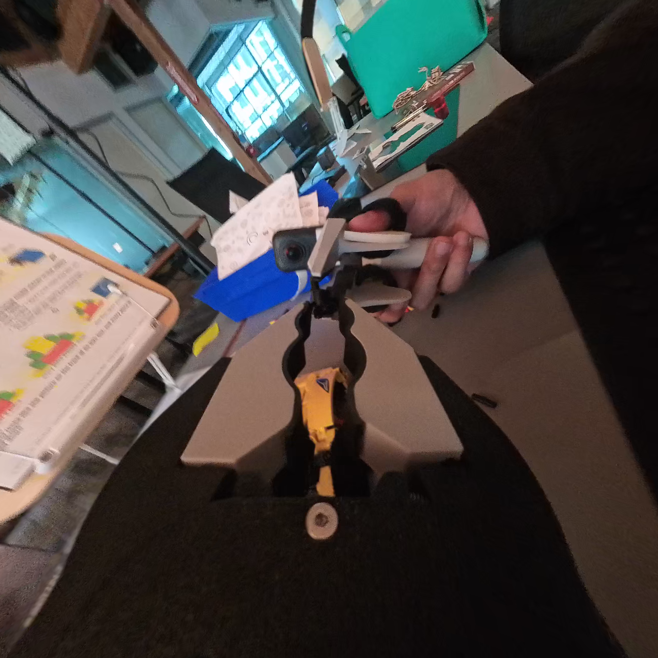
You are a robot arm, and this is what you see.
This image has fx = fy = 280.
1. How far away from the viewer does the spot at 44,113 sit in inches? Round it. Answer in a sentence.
Along the camera's viewing axis, the spot at 44,113 is 21 in out.
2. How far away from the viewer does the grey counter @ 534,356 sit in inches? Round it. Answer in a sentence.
Along the camera's viewing axis, the grey counter @ 534,356 is 8 in out.
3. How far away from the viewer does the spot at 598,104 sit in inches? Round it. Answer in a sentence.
Along the camera's viewing axis, the spot at 598,104 is 7 in out.
